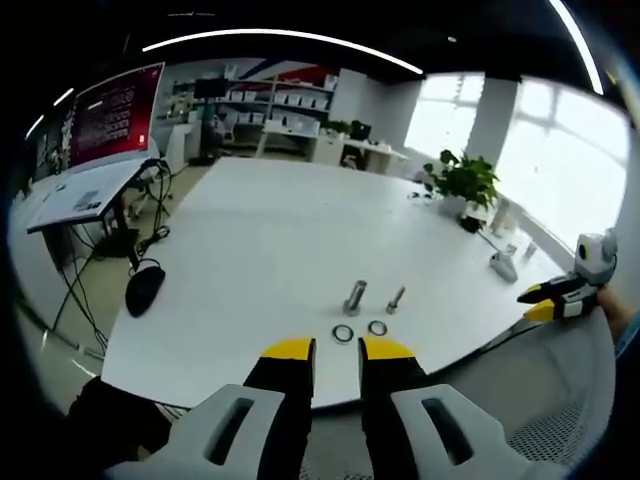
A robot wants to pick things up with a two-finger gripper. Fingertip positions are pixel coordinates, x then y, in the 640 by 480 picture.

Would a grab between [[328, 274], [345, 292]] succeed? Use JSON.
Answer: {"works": false, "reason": "misses"}

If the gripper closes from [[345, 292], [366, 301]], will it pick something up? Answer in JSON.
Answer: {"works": true}

